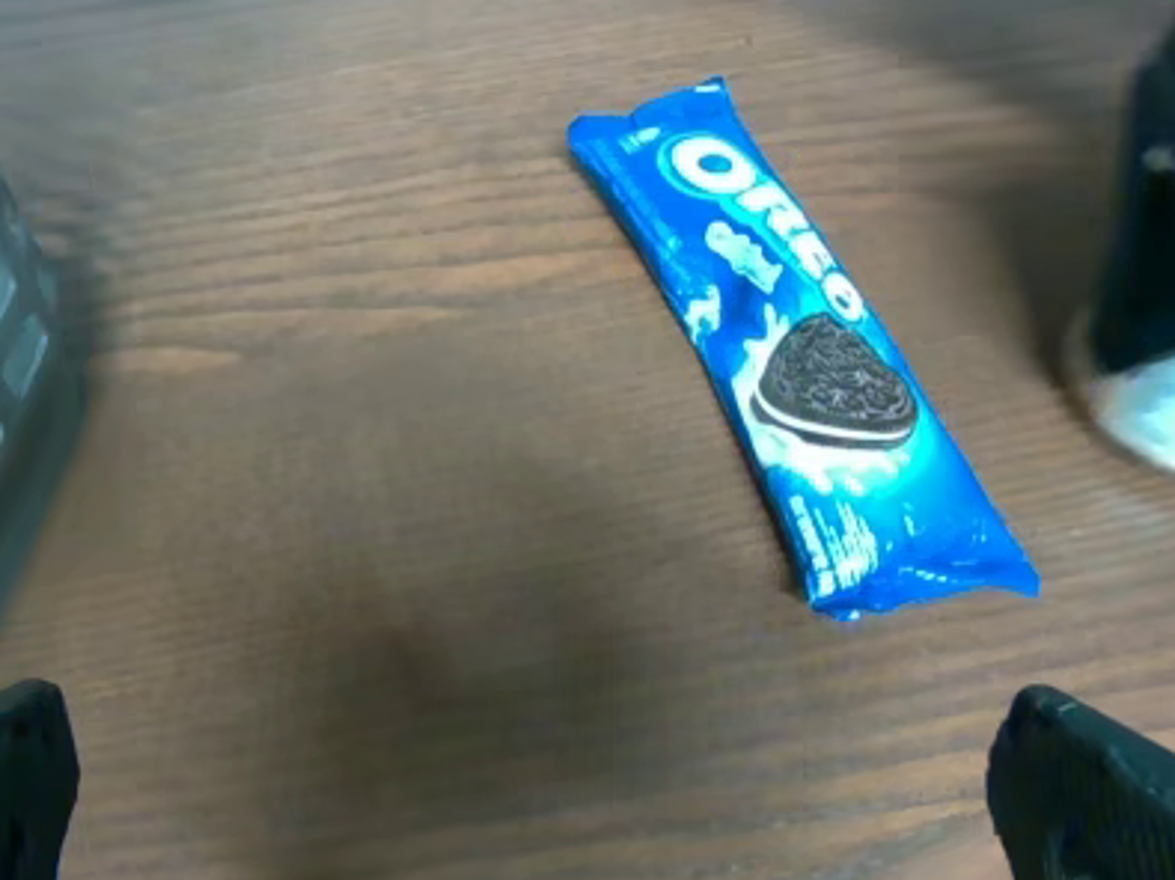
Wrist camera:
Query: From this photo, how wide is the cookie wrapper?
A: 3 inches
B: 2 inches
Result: B
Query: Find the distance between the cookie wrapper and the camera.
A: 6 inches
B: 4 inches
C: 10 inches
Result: C
